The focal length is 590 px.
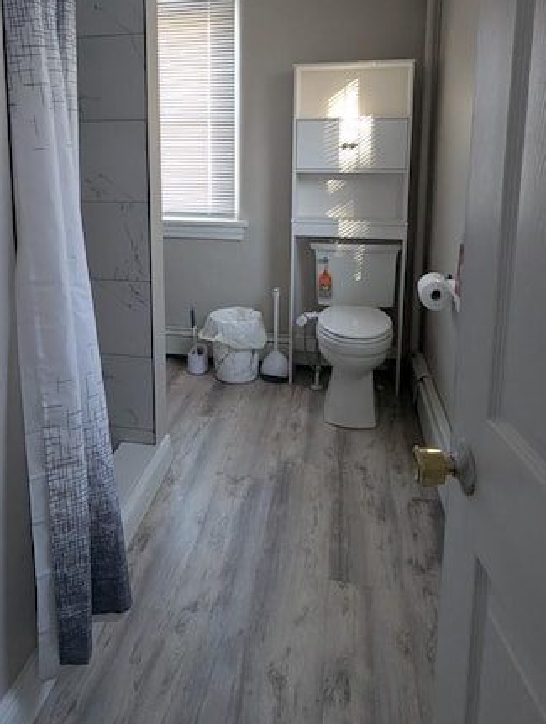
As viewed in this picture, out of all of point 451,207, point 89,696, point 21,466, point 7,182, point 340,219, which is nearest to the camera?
point 7,182

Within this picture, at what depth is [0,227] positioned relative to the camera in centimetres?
117

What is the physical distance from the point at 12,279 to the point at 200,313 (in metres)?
2.42

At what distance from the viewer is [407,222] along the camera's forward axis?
10.5 feet

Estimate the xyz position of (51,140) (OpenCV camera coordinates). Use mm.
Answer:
(-498, -498, 1197)

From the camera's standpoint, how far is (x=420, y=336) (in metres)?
3.45

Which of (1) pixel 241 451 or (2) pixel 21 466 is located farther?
(1) pixel 241 451

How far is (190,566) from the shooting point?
6.97ft

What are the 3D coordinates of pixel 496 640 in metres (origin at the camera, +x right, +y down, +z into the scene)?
(0.25, 0.31, 0.83)

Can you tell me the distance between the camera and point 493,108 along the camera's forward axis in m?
0.72

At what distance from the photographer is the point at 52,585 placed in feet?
4.95

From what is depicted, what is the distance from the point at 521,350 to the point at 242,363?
9.03 feet

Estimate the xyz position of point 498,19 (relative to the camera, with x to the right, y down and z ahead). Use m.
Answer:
(0.28, -0.43, 0.70)

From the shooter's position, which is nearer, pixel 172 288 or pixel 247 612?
pixel 247 612

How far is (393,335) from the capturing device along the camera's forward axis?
3.34 meters

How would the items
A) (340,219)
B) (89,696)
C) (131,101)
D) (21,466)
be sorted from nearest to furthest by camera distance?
(21,466) → (89,696) → (131,101) → (340,219)

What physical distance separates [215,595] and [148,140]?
61.7 inches

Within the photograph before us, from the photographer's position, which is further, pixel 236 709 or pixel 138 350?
pixel 138 350

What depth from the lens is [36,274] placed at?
125cm

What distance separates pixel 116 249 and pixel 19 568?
121 cm

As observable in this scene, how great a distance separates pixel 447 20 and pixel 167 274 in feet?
6.87

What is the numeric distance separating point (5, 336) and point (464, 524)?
943mm

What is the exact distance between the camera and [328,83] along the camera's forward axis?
295cm
